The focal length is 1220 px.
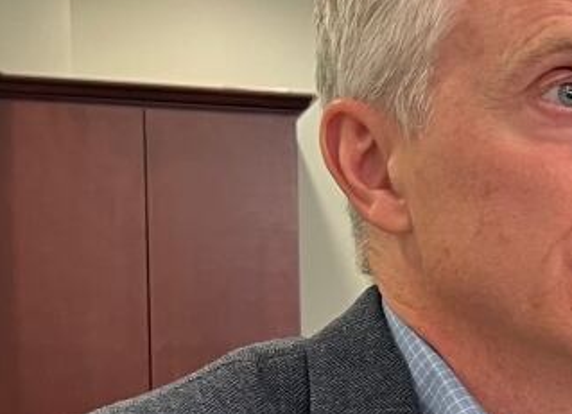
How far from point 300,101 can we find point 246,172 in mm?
329

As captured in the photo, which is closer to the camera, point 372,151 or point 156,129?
point 372,151

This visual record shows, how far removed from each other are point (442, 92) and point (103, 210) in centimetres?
362

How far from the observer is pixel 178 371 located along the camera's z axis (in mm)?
4377

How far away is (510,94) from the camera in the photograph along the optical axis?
82 cm

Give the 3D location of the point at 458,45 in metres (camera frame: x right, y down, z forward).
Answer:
(0.12, -0.11, 0.85)

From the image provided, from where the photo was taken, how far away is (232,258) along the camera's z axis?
4.46m

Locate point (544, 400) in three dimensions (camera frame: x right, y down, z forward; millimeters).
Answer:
(184, 139, 851)

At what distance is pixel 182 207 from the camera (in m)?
4.43

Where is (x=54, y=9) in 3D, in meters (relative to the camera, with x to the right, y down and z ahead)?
(-0.85, -0.73, 4.70)

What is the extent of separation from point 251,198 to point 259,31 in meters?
0.95

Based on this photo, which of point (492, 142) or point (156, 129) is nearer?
point (492, 142)

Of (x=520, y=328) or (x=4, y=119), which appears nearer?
(x=520, y=328)

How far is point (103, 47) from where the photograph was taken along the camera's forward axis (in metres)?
5.01

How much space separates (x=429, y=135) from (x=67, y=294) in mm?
3603

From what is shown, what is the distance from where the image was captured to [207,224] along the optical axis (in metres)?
4.45

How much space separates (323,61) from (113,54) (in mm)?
4118

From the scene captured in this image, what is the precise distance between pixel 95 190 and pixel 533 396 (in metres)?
3.64

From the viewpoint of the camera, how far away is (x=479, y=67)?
83cm

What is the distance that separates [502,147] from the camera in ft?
2.65

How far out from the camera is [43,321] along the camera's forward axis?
4303 millimetres
